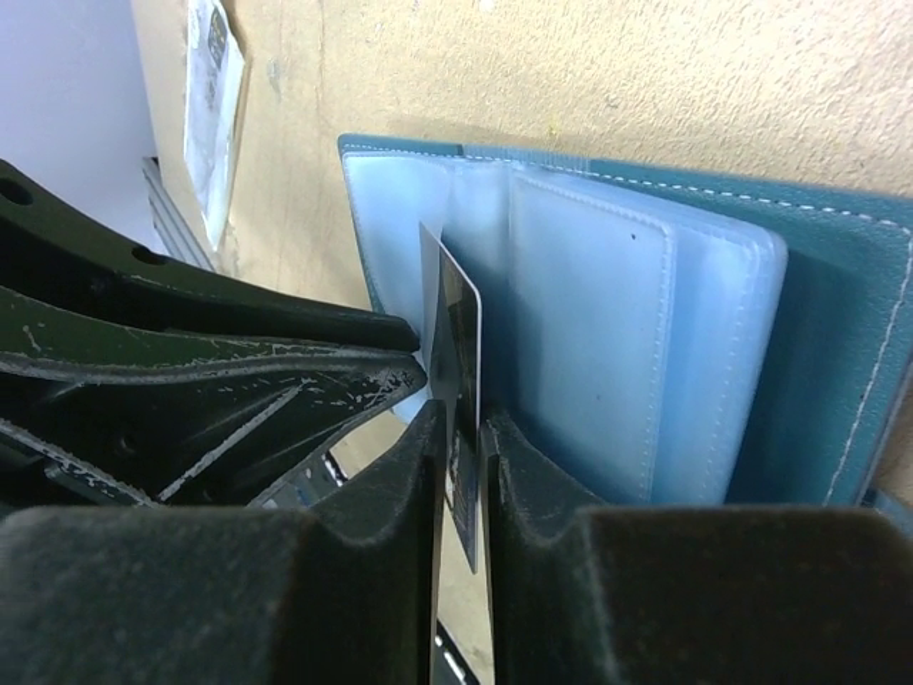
Operator: Would a 3 centimeters advance of the TCP along its approach vector fall short of the thin dark credit card at [454, 317]?
Robot: No
